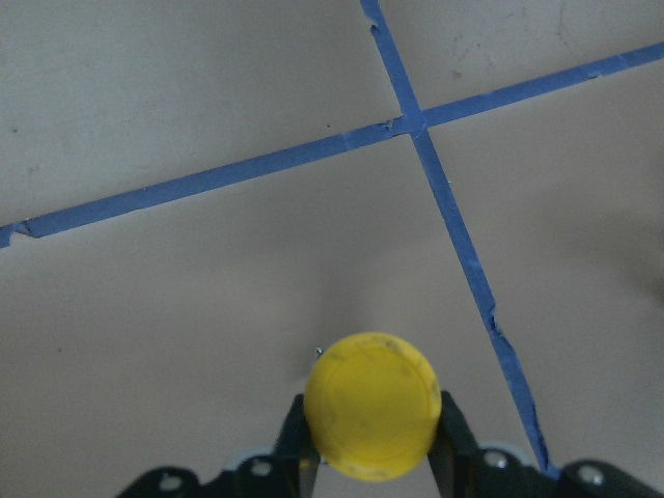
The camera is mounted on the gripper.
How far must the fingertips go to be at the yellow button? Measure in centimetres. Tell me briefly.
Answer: approx 3.0 centimetres
